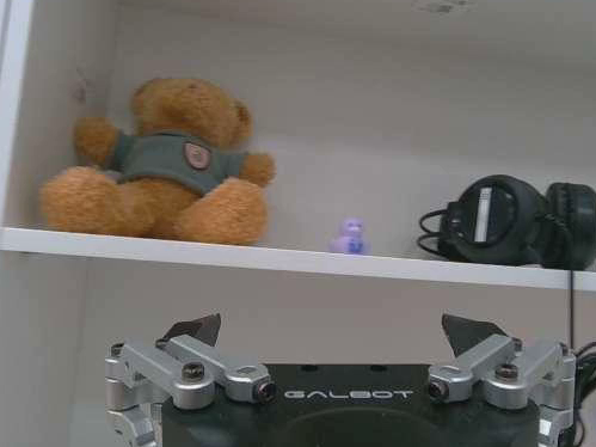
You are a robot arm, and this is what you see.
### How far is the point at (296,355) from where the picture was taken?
About 25 inches.

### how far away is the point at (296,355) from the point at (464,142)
roughly 16 inches

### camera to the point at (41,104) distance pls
That's 17 inches.

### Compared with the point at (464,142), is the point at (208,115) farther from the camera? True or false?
false

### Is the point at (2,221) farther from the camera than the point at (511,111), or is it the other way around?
The point at (511,111), it's more distant.

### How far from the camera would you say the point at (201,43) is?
The depth is 26 inches.

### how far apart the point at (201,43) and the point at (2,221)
Straight line: 15 inches.

